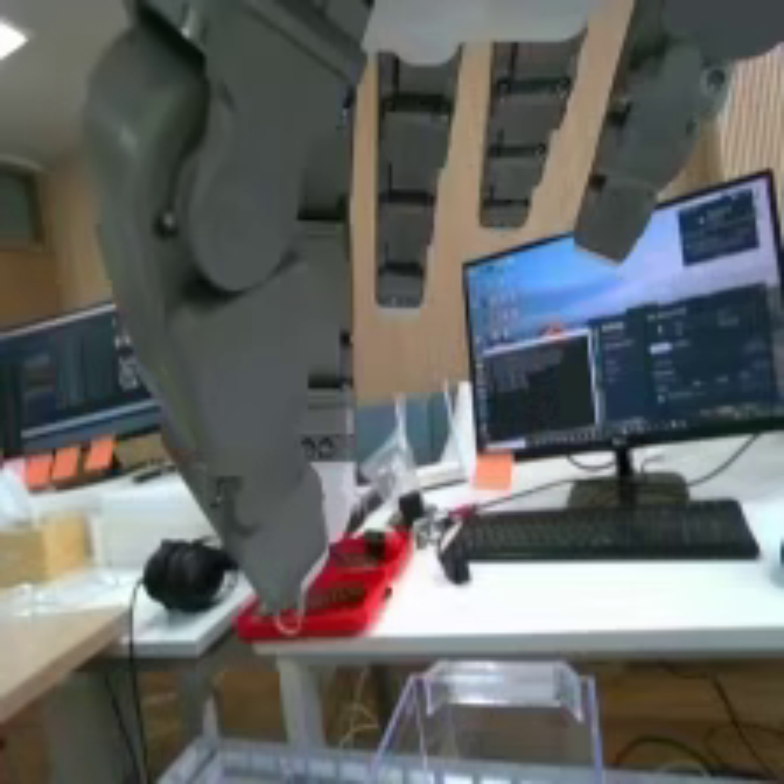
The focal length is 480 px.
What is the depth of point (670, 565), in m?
0.635
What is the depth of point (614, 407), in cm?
86.9
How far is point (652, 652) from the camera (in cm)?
53.0
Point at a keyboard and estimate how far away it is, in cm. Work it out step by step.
Pixel: (698, 530)
Opposite edges: (441, 550), (748, 525)
Size in the image = √((748 - 441)² + (550 - 525)²) = 308 px
Real size ≈ 42.9 cm
Distance = focal length · real size / size in the image = 480 · 42.9 / 308 = 66.9 cm
